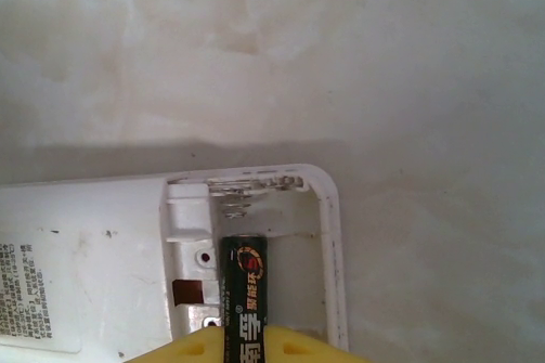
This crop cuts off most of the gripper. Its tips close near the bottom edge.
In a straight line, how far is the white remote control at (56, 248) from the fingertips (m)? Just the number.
0.051
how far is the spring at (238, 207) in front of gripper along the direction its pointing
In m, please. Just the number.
0.023
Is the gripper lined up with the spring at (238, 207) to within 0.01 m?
No
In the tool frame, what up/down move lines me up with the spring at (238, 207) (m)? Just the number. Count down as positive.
-0.023
